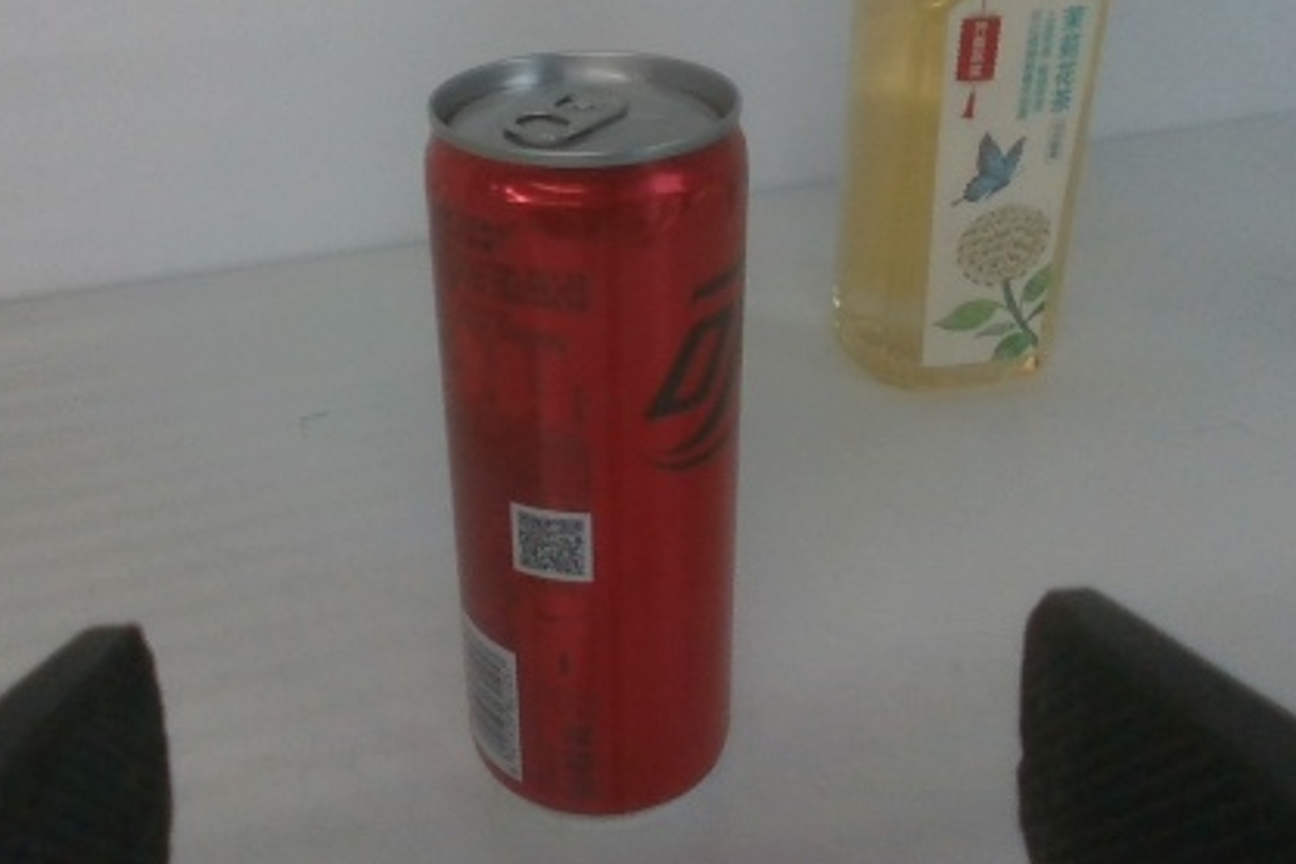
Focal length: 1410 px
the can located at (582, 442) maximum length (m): 0.149
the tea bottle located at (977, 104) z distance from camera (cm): 38.7
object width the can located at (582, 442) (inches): 2.0
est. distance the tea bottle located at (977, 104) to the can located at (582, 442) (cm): 20.8
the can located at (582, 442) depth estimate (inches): 9.1
